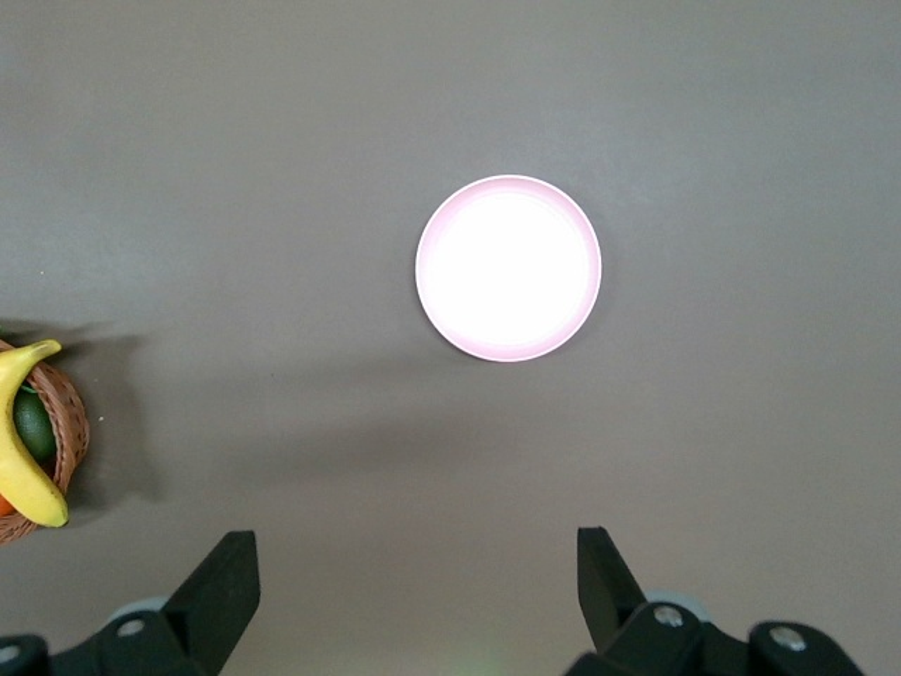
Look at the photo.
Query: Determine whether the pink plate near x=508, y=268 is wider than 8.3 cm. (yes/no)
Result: yes
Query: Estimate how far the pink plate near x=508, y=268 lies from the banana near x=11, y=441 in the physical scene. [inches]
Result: 21.0 in
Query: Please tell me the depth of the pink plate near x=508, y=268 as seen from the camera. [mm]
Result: It's 592 mm away.
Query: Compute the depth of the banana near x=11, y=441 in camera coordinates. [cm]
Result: Depth: 53.7 cm.
